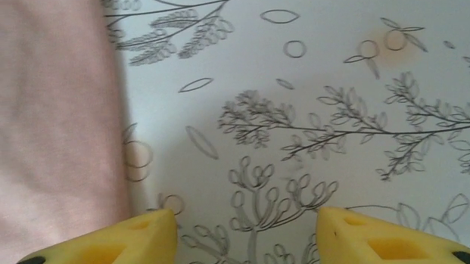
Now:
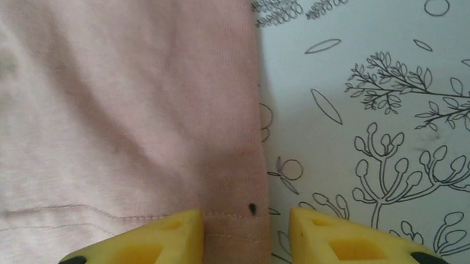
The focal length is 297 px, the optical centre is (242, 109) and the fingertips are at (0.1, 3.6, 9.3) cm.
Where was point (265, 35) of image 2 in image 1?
[139, 73]
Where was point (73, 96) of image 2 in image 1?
out of view
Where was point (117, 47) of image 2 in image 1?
out of view
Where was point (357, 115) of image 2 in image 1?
[231, 150]
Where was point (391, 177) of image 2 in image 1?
[264, 205]
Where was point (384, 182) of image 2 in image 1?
[257, 211]
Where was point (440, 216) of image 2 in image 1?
[307, 237]
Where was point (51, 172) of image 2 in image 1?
out of view
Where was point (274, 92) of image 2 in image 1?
[151, 131]
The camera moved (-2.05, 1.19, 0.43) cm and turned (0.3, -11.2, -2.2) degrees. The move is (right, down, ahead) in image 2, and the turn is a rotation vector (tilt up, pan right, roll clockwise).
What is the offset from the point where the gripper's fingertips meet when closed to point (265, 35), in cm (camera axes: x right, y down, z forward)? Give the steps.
In image 1: (139, 73)
Lens distortion: small
Without the rotation = (139, 73) rotated by (-0.3, 11.2, 2.2) degrees = (202, 74)
Disparity in x = 202 - 265 = -63 px
Pixels from centre = 202 - 242 = -40 px
Depth = (focal length * move right - pixels from centre * move ahead) / disparity = (297 * (-2.05) - (-40) * 0.43) / (-63) = (-608.85 - (-17.2)) / (-63) = -591.65 / (-63) = 9.4 cm
Right of the camera = (x - centre x) * depth / focal length = (265 - 242) * 9.4 / 297 = 0.7 cm
Down from the camera = (y - centre y) * depth / focal length = (35 - 109) * 9.4 / 297 = -2.3 cm
From the fingertips = (right, down, depth) - fingertips = (0.7, -2.3, 9.4) - (0.1, 3.6, 9.3) = (0.6, -5.9, 0.1) cm
If I closed now, would that point be between the fingertips? no
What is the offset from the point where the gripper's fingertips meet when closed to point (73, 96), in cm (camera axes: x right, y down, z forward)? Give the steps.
In image 1: out of view, so can't triangulate
Estimated depth ~ 10.7 cm
Right of the camera = (x - centre x) * depth / focal length = (73 - 242) * 10.7 / 297 = -6.1 cm
Down from the camera = (y - centre y) * depth / focal length = (96 - 109) * 10.7 / 297 = -0.5 cm
From the fingertips = (right, down, depth) - fingertips = (-6.1, -0.5, 10.7) - (0.1, 3.6, 9.3) = (-6.2, -4.1, 1.4) cm
If I closed now, would that point be between the fingertips? no
